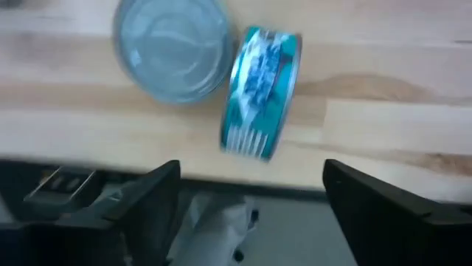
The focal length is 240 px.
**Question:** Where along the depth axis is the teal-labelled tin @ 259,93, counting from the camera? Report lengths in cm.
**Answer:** Its depth is about 12.1 cm.

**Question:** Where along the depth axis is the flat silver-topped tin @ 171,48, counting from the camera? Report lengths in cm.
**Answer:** Its depth is about 16.7 cm.

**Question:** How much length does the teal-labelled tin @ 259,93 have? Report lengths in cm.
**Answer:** It comes to about 6.9 cm.

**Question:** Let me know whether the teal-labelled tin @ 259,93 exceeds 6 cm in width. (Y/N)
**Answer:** N.

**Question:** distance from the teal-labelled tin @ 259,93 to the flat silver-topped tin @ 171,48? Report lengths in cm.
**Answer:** About 8.3 cm apart.

